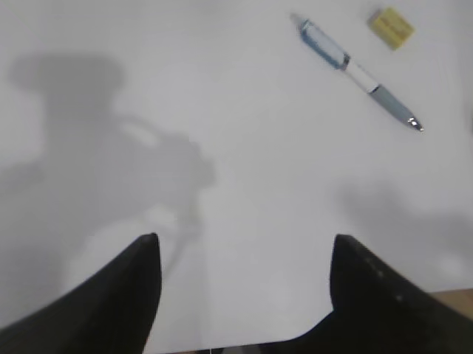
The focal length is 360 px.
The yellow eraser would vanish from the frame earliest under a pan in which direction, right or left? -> left
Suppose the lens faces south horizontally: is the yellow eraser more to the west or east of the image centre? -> west
